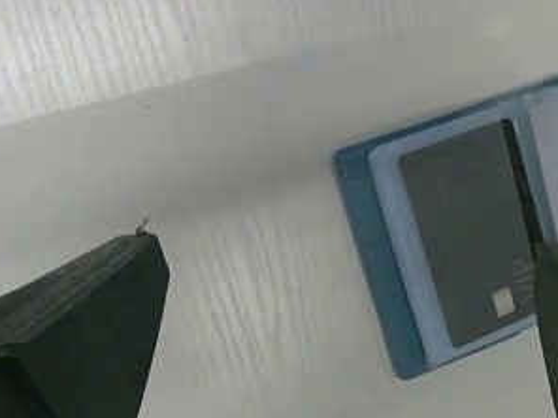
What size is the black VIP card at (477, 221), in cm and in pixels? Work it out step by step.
Actual size ≈ 8.4 cm
Edge pixels: (454, 137), (507, 324)
Size in the image = √((507 - 454)² + (324 - 137)²) = 194 px
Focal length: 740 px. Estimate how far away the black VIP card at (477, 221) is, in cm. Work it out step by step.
Distance = focal length · actual size / size in the image = 740 · 8.4 / 194 = 32.0 cm
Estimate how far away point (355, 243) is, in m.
0.308
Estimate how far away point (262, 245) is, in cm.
29.7
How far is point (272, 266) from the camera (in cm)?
29.9
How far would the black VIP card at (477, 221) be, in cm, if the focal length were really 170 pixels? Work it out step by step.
Distance = focal length · actual size / size in the image = 170 · 8.4 / 194 = 7.4 cm
